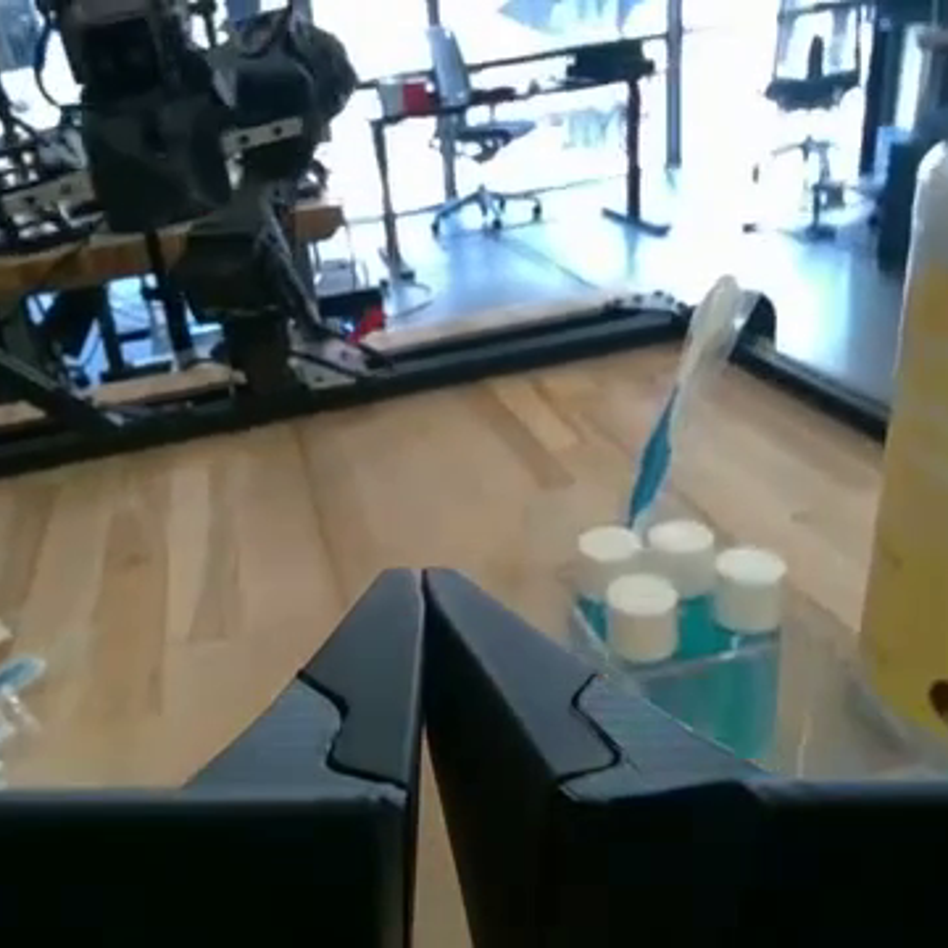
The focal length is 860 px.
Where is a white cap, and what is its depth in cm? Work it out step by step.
Location: (751, 567)
Edges: (746, 633), (752, 549)
Apparent span = √((752 − 746)² + (633 − 549)²) = 84 px
Real span ≈ 2.8 cm
Depth = focal length × real span / apparent span = 860 × 2.8 / 84 = 28.7 cm
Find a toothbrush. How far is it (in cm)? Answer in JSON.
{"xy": [19, 672], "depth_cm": 44.5}
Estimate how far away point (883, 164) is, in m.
3.570
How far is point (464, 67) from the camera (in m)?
4.235
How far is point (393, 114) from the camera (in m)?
4.194
